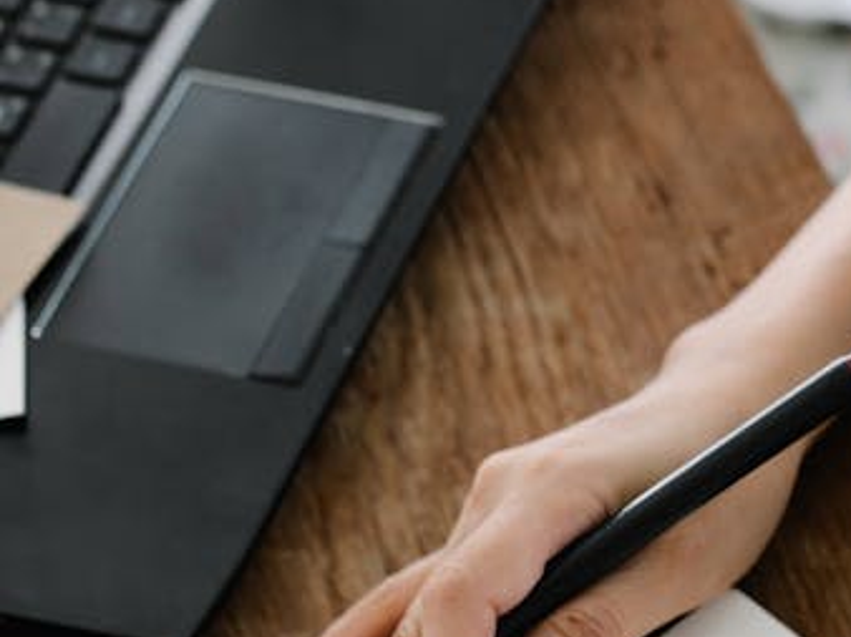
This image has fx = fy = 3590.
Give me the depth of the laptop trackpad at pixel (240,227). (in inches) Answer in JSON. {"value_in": 34.8}
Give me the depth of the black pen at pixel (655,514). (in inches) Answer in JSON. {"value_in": 31.5}
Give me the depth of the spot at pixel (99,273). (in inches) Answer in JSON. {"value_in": 34.4}
